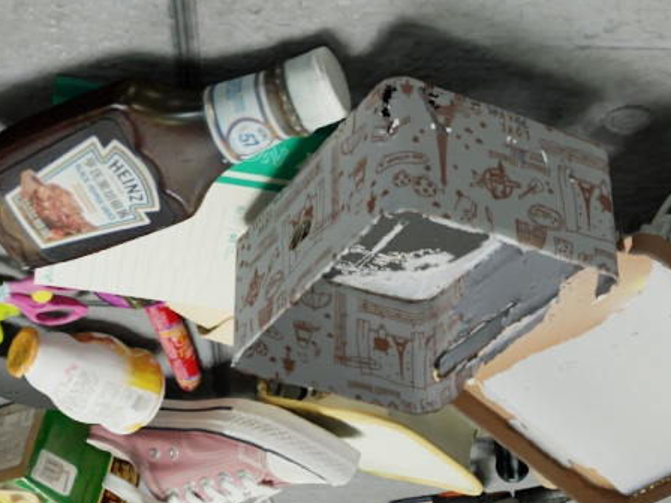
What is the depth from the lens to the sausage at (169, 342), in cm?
94.2
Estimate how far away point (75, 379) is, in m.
0.918
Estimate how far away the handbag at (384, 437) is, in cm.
99.4
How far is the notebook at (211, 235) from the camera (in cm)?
75.3
